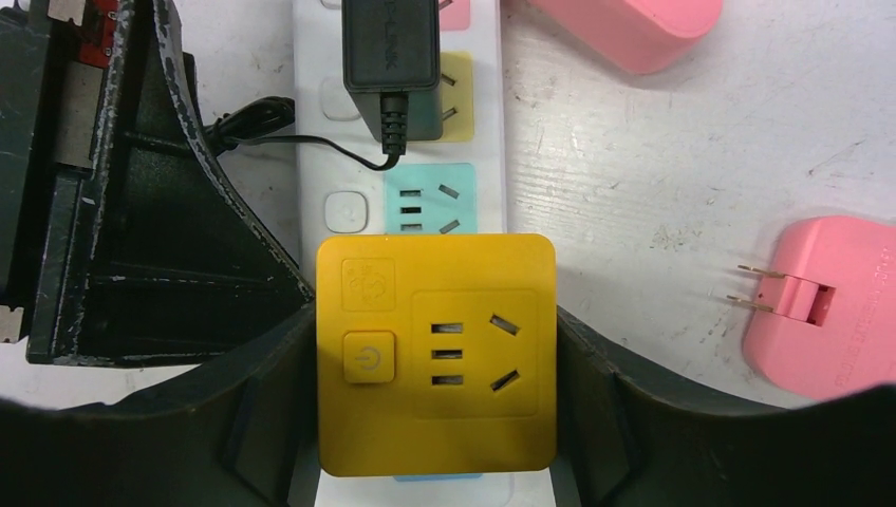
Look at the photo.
Moving the yellow plug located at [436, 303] toward the bare teal outlet: up or down, as seen in the picture? Answer: up
Suppose the yellow plug doesn't move. Would the bare teal outlet have to travel farther from the camera or closer to the camera to reach it? Answer: closer
Does the yellow plug measure over 3 centimetres across? Answer: yes
What should the robot do to move the black adapter located at [390, 26] to where the yellow plug located at [436, 303] is? Give the distances along the camera's left/right, up/down and forward/back. In centimetres, please. A rough figure will do. Answer: right 1 centimetre; down 7 centimetres; back 1 centimetre
